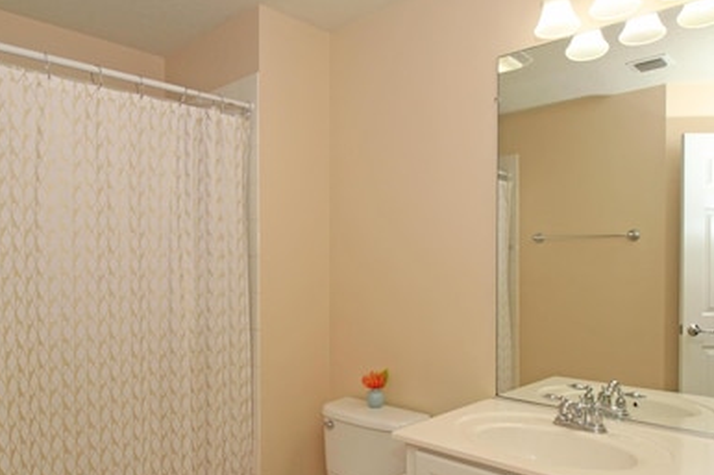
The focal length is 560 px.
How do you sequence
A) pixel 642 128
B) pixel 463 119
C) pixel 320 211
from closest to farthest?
pixel 642 128, pixel 463 119, pixel 320 211

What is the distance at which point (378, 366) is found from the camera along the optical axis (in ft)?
7.71

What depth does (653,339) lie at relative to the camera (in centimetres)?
170

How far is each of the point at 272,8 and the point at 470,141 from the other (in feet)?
3.27

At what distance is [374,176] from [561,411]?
1.19 meters

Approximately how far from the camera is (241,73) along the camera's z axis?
2.42 metres

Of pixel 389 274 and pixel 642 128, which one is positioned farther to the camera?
pixel 389 274

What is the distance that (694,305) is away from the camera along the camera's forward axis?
164cm

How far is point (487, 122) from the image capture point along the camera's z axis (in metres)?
2.06

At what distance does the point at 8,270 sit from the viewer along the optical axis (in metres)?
1.73

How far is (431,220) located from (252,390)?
1019 mm

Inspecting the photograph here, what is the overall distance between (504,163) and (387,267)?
2.08 feet

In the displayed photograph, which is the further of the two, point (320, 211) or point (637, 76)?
point (320, 211)

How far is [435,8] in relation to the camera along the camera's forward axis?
2.23 meters

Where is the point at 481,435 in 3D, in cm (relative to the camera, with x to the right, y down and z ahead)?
(40, 63, 173)

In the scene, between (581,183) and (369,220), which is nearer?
(581,183)

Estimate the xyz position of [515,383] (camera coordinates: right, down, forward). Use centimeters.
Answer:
(56, 52, 196)

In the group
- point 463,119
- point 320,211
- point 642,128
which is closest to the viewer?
point 642,128

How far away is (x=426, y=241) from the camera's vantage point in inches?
87.4

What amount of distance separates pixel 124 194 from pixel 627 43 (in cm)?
173

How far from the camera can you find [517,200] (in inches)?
78.1

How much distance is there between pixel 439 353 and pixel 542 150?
33.1 inches

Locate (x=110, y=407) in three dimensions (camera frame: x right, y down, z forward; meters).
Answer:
(-0.87, 0.60, 1.90)
